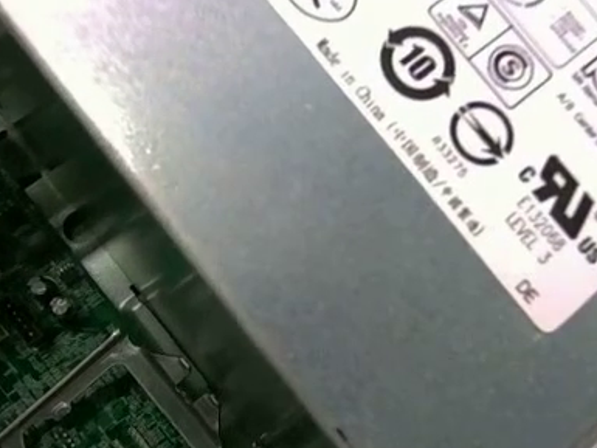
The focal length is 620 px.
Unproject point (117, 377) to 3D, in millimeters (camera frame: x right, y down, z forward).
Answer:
(-54, 46, 177)

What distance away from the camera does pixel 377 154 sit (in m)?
0.053

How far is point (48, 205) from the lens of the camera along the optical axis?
0.188 metres

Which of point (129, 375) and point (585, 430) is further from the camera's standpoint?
point (129, 375)

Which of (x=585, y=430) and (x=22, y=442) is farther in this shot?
(x=22, y=442)

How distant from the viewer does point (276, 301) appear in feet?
0.159

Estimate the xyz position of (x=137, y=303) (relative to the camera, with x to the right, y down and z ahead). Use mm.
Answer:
(-50, 25, 188)

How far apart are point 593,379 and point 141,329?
15.2cm

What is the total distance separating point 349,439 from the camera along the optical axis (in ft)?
0.154

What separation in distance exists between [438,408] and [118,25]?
0.041 meters

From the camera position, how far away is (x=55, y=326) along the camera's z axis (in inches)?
6.96

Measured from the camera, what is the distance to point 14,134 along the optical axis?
192 mm

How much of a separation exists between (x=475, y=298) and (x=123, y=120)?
0.032m

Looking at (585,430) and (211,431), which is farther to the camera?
(211,431)

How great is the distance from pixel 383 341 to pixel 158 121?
0.025 m

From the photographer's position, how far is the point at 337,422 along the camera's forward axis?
4.7 centimetres

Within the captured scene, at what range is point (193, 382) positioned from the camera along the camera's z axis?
184 millimetres

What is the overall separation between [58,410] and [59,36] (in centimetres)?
14.8

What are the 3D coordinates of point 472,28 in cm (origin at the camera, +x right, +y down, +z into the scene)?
(1.5, -1.7, 5.8)

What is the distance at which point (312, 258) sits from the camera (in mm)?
50
